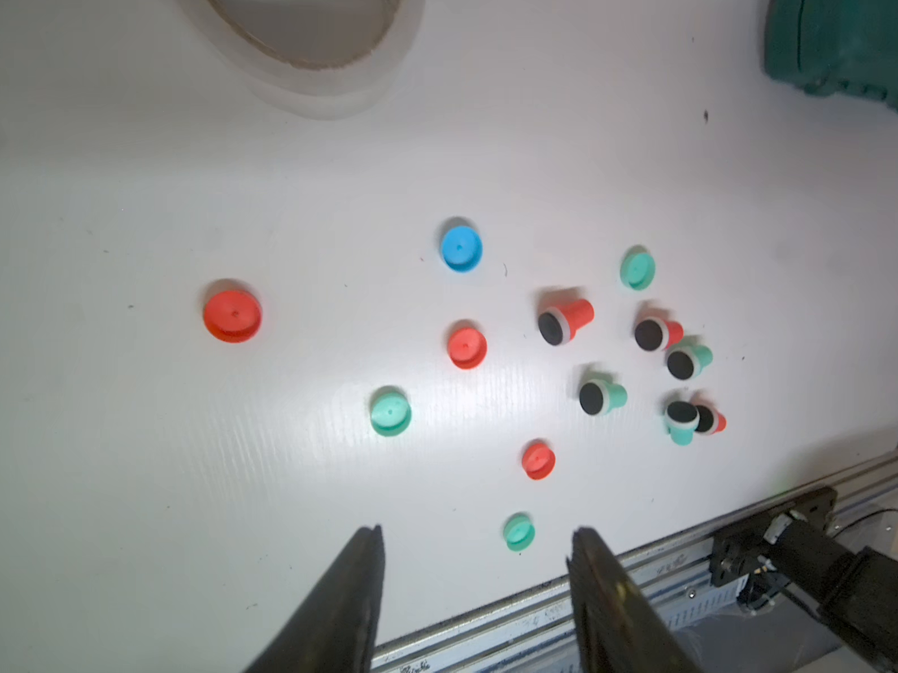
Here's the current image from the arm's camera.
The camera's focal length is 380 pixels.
Is it accurate to tell a viewer of this photo that the red round cap at (x=232, y=309) sits on the left side of the blue cap at (x=462, y=245)?
Yes
If the red round cap at (x=232, y=309) is the target, which direction of camera turn would worsen the aim, right or left?
Right
